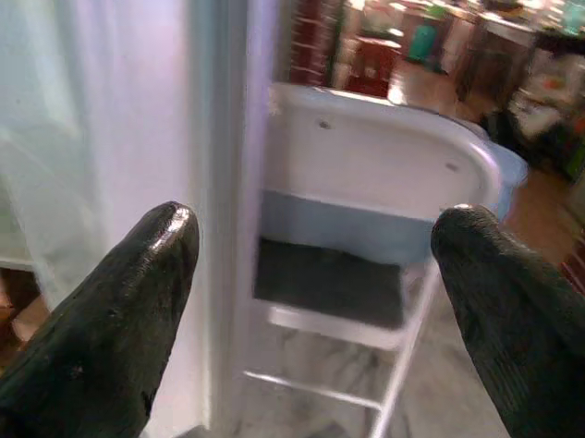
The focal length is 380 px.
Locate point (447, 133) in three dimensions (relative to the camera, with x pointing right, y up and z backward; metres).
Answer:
(0.159, 0.088, -0.381)

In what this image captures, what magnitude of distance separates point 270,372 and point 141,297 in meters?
0.945

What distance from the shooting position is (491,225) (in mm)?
85

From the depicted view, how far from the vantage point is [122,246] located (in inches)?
3.06

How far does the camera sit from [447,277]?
95 millimetres

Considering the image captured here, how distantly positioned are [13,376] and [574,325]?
0.305ft

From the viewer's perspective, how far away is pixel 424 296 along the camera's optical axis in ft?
2.043

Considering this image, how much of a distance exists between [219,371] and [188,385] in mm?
38

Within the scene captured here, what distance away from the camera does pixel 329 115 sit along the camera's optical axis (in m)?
0.386

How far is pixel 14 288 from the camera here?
2.974 ft

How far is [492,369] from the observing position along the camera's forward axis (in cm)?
7.7

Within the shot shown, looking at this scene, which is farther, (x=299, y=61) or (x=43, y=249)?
(x=299, y=61)

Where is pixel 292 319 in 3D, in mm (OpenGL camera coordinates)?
(0, -164, -614)

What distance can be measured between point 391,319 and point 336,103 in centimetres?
39.0

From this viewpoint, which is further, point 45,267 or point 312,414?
point 312,414

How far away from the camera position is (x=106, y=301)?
6.3 centimetres

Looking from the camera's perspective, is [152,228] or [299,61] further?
[299,61]

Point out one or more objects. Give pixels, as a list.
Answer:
- folding chair (366,228)
